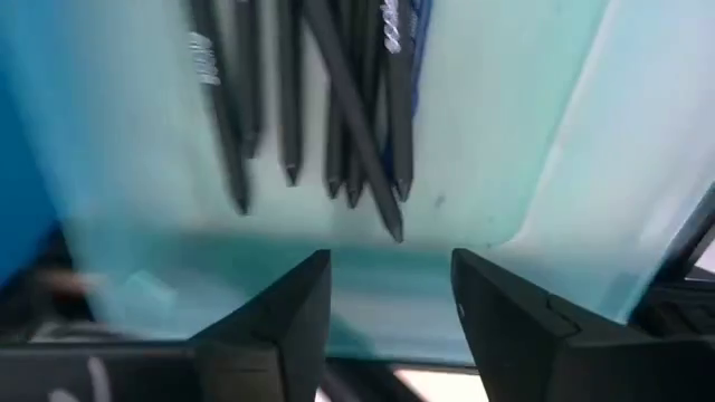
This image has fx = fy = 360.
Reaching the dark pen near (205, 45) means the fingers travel 2.8 in left, 2.6 in up and 2.2 in forward.
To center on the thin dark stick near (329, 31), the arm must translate left.
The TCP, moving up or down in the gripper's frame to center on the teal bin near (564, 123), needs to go 1.4 in up.
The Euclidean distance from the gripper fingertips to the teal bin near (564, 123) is 4.3 in.
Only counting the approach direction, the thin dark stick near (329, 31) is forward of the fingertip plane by 2.0 in.
